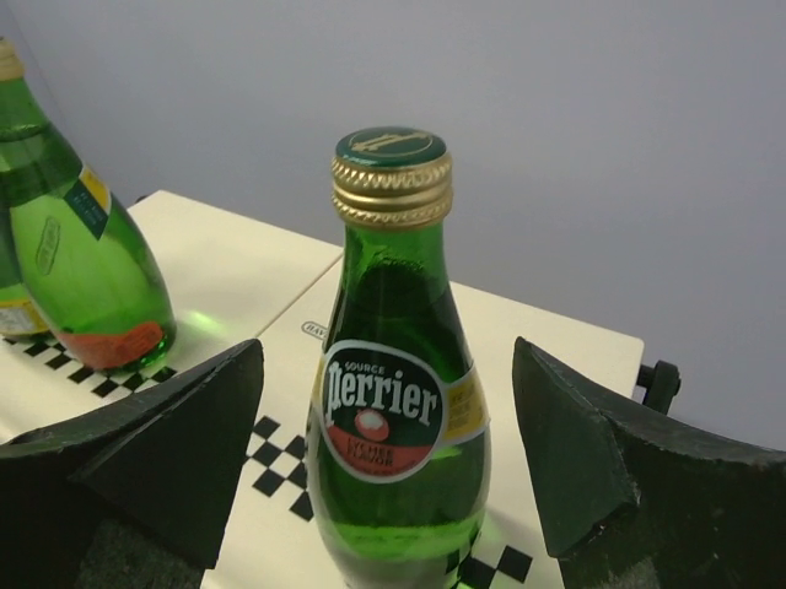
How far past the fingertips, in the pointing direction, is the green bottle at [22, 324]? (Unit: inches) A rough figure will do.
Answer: About 4 in
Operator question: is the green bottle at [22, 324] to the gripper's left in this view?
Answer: Yes
